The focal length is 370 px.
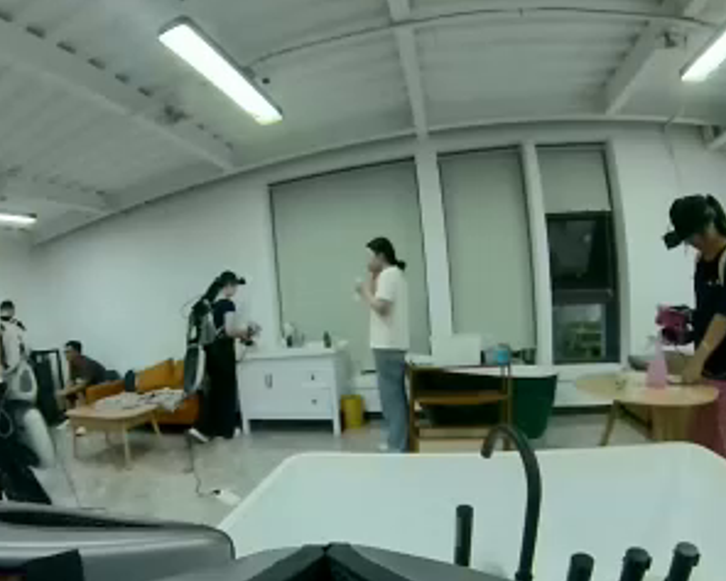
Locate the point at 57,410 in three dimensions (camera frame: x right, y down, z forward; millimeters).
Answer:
(-3788, 1342, 3607)

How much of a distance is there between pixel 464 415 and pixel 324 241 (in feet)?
6.91

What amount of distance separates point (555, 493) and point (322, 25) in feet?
8.79

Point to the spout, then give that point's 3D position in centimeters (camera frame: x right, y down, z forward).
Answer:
(533, 491), at (26.8, 29.8, 49.2)

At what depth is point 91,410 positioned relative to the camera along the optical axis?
8.705ft

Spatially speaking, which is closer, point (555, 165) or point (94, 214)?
point (555, 165)

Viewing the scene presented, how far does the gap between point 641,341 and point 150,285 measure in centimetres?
508.5

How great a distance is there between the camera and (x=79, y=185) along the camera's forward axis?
3.53 m

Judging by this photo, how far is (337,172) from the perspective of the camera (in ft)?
12.28

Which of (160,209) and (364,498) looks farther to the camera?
(160,209)

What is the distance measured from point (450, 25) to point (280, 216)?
2.31m

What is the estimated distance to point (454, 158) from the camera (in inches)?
142.01

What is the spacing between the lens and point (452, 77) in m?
2.84

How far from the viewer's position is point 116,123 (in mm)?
2682

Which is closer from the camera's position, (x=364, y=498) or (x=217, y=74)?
(x=364, y=498)

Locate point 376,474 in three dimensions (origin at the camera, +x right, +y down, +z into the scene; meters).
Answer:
(0.052, 0.625, 1.170)

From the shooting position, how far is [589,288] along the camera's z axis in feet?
10.90

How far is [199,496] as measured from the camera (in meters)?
1.94
